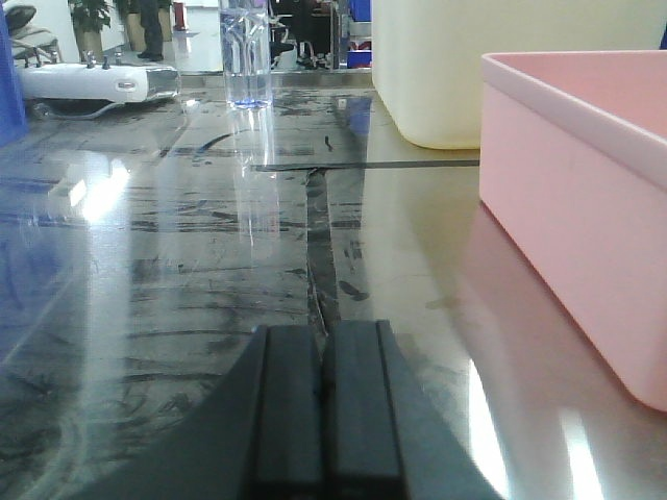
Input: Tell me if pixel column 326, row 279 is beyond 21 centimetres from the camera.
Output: Yes
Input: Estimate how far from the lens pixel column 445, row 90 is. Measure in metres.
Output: 0.457 metres
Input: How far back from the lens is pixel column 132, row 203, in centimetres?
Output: 39.3 centimetres
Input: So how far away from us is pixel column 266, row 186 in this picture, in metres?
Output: 0.423 metres
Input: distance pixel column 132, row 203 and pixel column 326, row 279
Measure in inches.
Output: 7.3 inches
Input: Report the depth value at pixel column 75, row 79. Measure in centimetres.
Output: 63.8 centimetres
